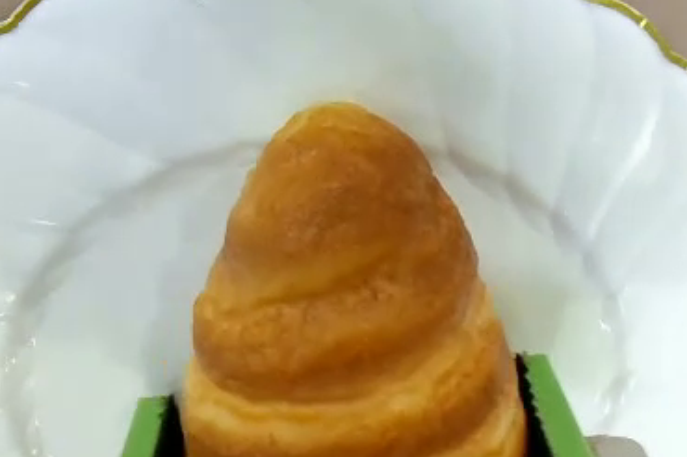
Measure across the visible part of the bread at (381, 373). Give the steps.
Physical size ≈ 5.7 cm
Endpoints: (188, 373), (515, 373)
Size in pixels = 515 - 188 = 327 px
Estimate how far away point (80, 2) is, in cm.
10.0
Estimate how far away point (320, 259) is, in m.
0.10
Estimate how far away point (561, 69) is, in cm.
10.5
